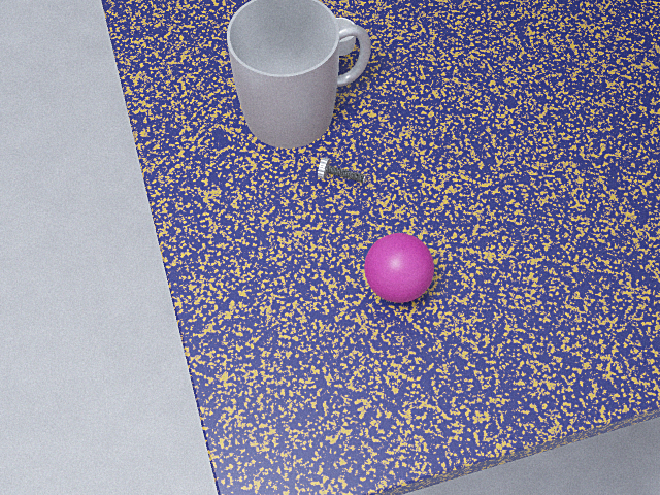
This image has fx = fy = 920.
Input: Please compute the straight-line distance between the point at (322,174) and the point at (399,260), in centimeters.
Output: 13.4
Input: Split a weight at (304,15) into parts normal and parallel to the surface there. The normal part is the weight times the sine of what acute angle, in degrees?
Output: 1
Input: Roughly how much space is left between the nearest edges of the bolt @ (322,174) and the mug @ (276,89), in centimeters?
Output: 2.6
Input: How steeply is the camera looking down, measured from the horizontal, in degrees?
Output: 60
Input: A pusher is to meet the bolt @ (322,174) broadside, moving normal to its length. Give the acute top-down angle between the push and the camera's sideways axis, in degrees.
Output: 72
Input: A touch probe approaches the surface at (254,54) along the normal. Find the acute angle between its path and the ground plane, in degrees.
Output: 4
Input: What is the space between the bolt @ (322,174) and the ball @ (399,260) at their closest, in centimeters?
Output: 7.4
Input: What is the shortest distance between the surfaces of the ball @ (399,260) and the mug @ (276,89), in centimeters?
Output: 13.2
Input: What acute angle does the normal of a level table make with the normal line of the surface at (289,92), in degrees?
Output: 89
